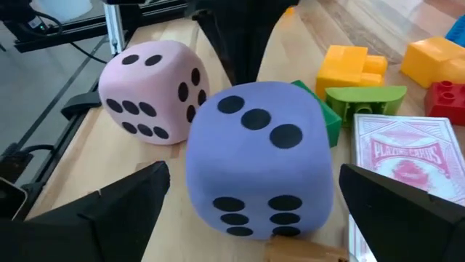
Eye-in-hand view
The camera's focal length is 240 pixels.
(1) For a robot that picked up the red block at 445,98, which way would it carry it to reach the green block at 333,120, left or right in the frame?
A) right B) left
Solution: B
(2) In terms of the image's left and right, which way does the red block at 445,98 go to reach the die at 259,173?
A) left B) right
Solution: A
(3) For reaching the die, does the red block at 445,98 go up or down in the picture?
A) up B) down
Solution: B
(4) With the camera as the reference point, is the die closer or farther than the green block at 333,120?
A) closer B) farther
Solution: A
